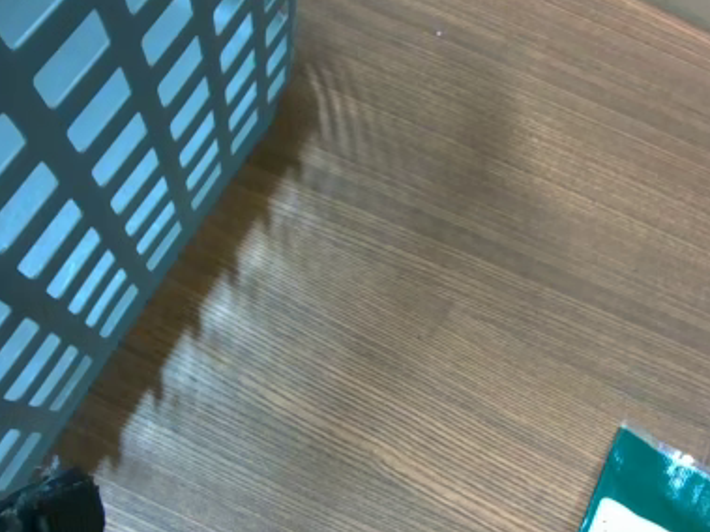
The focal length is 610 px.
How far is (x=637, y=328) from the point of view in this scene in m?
0.340

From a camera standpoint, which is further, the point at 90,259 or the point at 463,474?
the point at 463,474

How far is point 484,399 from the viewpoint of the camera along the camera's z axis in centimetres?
32.3

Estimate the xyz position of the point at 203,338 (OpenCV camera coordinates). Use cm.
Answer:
(-8.0, 3.9, 33.5)

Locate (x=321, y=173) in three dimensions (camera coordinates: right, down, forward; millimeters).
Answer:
(-19, -56, 375)

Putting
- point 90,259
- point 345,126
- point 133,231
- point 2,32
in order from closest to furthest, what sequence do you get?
1. point 2,32
2. point 90,259
3. point 133,231
4. point 345,126

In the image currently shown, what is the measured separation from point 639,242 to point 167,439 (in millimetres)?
293

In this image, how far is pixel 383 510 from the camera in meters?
0.302

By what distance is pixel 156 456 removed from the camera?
311 mm

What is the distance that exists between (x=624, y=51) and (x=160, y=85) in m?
0.338

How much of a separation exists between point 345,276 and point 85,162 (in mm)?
174

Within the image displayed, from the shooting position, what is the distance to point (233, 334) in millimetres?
335

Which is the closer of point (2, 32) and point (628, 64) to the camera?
point (2, 32)

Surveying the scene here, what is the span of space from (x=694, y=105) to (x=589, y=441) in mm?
248

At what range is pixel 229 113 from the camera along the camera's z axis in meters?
0.289

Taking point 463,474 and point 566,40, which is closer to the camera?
point 463,474

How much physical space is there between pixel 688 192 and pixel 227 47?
0.972 ft

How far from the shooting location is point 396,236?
0.359m

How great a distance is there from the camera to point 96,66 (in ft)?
0.595

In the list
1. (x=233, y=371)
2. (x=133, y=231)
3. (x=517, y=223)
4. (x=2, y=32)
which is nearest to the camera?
(x=2, y=32)

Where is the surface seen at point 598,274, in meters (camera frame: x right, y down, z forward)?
(0.147, 0.005, 0.352)

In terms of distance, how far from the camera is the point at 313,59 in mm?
406

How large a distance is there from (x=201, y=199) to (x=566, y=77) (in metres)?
0.259
